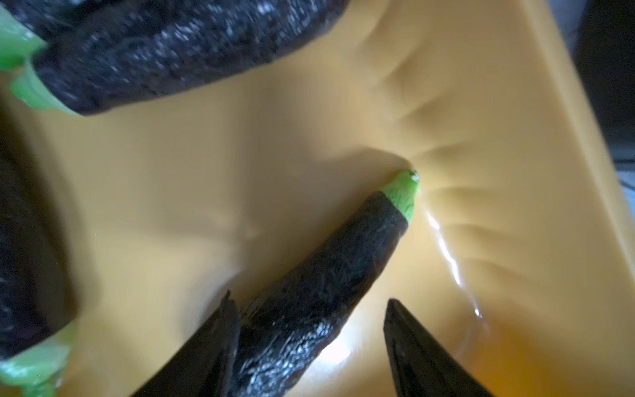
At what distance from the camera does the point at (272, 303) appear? The camera sees the point at (272, 303) at a depth of 100 mm.
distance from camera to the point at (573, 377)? The range from the camera to the point at (573, 377) is 103 mm.
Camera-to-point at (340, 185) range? Along the camera's viewing axis, the point at (340, 185) is 128 mm out.
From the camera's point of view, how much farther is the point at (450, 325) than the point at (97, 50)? Seen from the camera, the point at (450, 325) lies further off than the point at (97, 50) by about 50 mm.
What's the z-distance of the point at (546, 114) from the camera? The range from the camera to the point at (546, 114) is 71 mm.
